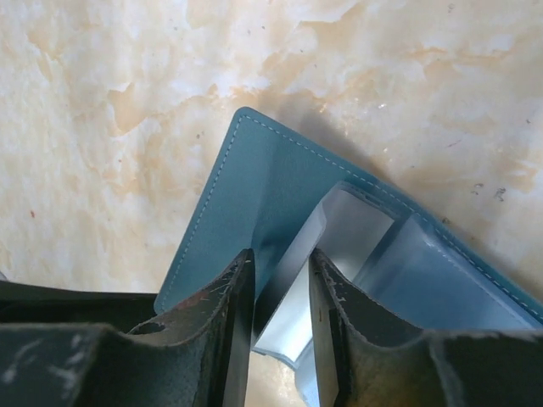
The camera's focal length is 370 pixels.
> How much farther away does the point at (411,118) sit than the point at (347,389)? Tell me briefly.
The gap is 67 mm.
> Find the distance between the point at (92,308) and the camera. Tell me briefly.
It's 165 mm away.
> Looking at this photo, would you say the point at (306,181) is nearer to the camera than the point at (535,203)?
no
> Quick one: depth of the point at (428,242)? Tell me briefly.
It's 125 mm away.
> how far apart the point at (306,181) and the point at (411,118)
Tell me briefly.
About 44 mm.
